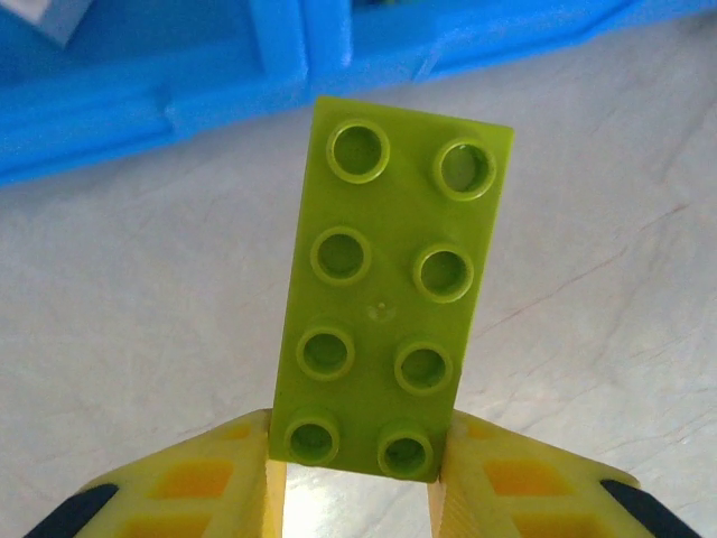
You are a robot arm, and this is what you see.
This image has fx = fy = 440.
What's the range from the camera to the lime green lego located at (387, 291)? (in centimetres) approximately 7.8 centimetres
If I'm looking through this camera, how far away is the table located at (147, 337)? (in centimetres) approximately 17.4 centimetres
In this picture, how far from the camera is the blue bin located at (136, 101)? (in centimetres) approximately 11.7 centimetres
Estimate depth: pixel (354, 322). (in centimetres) approximately 7.9 centimetres
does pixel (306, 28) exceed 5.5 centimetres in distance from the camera yep
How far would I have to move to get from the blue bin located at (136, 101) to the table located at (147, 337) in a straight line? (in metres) approximately 0.095 metres
